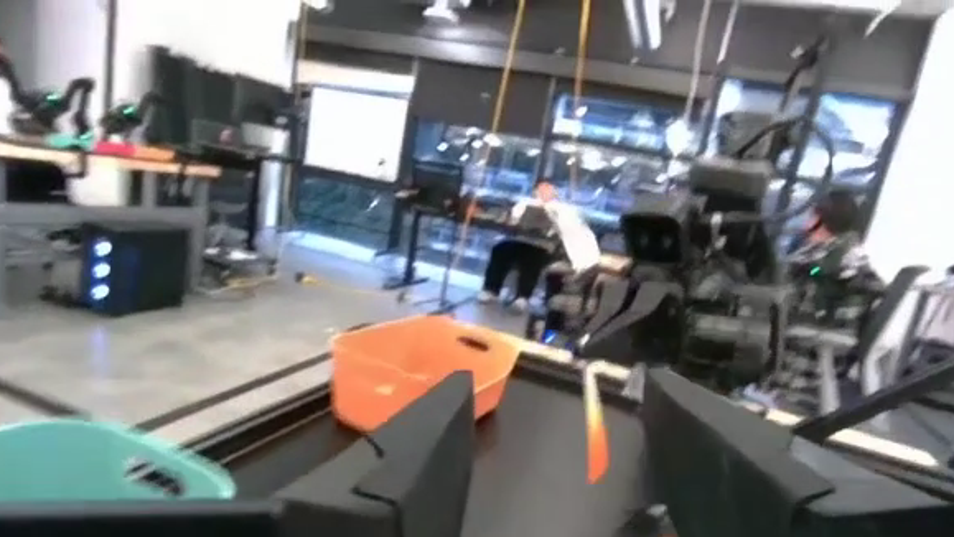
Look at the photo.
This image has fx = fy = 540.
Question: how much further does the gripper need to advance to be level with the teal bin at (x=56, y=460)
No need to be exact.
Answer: 15 centimetres

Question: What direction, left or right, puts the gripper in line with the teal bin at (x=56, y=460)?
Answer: Left

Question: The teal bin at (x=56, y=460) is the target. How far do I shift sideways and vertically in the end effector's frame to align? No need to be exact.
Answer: 27 centimetres left; 13 centimetres down

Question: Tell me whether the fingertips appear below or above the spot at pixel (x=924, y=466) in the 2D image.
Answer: Above

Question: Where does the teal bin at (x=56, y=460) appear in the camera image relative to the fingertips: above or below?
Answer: Below

